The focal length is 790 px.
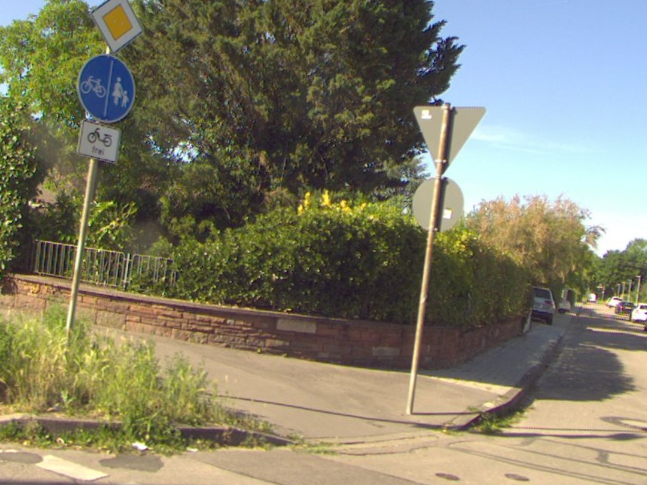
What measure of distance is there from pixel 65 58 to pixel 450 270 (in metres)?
26.1

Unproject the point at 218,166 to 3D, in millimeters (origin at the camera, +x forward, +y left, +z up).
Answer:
(26155, 3544, 2441)

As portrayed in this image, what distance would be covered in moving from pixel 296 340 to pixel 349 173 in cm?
1708

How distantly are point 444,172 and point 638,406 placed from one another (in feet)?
20.3

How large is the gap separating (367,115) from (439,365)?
40.3 ft

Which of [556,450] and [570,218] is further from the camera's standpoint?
[570,218]

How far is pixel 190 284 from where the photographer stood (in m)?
10.3

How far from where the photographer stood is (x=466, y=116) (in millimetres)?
8828

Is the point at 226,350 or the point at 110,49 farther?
the point at 226,350

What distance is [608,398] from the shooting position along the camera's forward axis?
13.4 m

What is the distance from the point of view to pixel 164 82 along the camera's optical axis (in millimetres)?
28061

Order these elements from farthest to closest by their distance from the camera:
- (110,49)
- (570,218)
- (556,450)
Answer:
1. (570,218)
2. (556,450)
3. (110,49)

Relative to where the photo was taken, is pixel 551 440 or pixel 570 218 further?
pixel 570 218

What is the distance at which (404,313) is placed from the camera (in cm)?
1149

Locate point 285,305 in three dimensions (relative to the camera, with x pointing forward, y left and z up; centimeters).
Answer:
(1060, 52, -80)

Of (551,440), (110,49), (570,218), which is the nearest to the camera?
(110,49)

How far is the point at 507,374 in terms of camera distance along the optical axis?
13.5 meters

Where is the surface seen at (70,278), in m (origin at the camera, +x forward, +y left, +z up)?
(11.17, 3.69, -0.51)

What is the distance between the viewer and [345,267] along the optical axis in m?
10.9

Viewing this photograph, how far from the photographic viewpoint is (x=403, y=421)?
8578mm

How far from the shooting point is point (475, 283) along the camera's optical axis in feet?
44.5

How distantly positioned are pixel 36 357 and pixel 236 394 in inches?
91.2

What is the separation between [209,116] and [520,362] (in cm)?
1440
